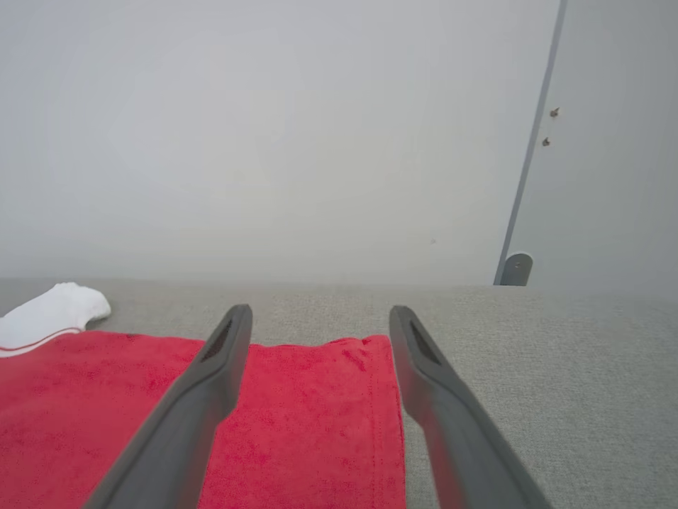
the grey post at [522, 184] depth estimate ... 48.5cm
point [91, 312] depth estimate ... 32.5cm
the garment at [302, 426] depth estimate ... 21.3cm
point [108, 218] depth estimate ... 57.1cm
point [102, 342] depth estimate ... 27.7cm
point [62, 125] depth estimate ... 50.0cm
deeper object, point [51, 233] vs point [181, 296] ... Point [51, 233]
